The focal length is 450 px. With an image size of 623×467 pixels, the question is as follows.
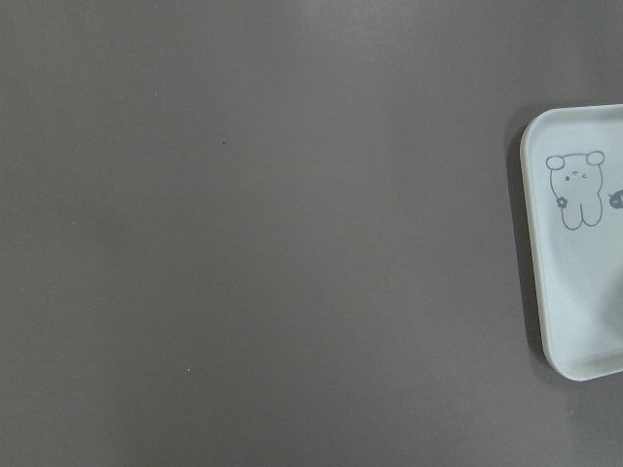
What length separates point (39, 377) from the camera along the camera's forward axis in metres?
0.283

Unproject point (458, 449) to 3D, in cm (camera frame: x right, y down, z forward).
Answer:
(11.4, 16.7, 35.3)

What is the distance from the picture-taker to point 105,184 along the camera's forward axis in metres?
0.292

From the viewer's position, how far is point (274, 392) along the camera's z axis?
319 mm

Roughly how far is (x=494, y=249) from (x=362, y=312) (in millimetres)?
120

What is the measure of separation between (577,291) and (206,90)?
13.21 inches

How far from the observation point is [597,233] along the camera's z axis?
0.384 m

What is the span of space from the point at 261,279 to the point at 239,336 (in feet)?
0.136

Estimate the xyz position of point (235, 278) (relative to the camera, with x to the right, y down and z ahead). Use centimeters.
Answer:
(-5.3, 2.9, 31.2)

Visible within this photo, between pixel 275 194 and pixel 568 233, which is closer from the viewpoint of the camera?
pixel 275 194

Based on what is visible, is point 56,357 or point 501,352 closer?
point 56,357

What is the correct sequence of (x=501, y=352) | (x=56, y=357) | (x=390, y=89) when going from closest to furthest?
(x=56, y=357) → (x=390, y=89) → (x=501, y=352)

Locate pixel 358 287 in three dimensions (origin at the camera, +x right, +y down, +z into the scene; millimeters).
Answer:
(34, 38, 334)

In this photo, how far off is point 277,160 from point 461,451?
10.48 inches

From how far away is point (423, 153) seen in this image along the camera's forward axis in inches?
13.66

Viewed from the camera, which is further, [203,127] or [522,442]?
[522,442]

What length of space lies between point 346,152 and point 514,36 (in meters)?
0.175

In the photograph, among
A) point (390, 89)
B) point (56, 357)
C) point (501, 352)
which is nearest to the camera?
point (56, 357)

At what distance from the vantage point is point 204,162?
1.009ft

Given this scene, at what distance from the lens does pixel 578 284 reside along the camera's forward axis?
14.92 inches

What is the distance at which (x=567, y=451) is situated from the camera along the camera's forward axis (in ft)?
1.238

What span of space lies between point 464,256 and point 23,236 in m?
0.308

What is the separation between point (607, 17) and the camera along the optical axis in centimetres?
38.9
